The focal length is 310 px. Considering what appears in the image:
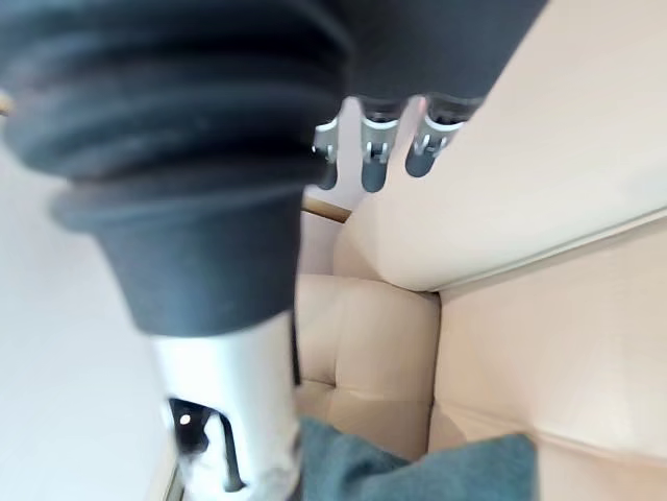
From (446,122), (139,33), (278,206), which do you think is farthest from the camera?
(446,122)

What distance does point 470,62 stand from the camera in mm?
72

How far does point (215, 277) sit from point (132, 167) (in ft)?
0.076

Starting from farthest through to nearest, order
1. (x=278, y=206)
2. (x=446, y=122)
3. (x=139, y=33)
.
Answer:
(x=446, y=122) → (x=278, y=206) → (x=139, y=33)

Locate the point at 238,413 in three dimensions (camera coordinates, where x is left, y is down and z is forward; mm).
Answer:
(19, 33, 68)

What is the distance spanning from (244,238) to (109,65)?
0.032m

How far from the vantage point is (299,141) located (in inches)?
2.31

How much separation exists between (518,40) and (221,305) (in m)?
0.085

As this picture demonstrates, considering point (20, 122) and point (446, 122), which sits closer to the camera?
point (20, 122)

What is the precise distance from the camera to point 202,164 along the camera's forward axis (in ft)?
0.169

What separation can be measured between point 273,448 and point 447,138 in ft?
0.419

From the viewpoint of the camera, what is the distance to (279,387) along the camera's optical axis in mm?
72

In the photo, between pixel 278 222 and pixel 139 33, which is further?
pixel 278 222

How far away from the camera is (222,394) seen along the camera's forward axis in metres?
0.066

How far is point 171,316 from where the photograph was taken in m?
0.063

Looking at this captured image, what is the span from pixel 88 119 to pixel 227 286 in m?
0.035

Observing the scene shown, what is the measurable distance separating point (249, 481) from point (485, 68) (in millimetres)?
114

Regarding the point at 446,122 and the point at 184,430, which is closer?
the point at 184,430

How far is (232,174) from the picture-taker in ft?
0.173

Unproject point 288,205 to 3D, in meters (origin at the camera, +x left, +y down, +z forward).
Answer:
(0.008, -0.012, 0.064)

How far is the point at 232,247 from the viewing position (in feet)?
0.199

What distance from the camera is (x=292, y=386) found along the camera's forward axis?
0.263ft

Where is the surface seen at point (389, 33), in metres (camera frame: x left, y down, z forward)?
(-0.013, -0.045, 0.062)
